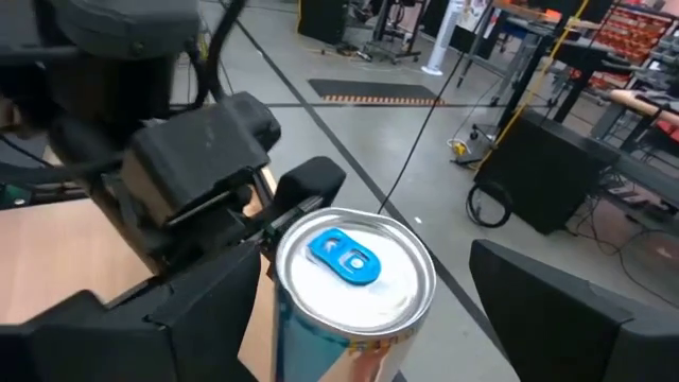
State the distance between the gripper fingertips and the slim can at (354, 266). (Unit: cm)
0.7 cm.
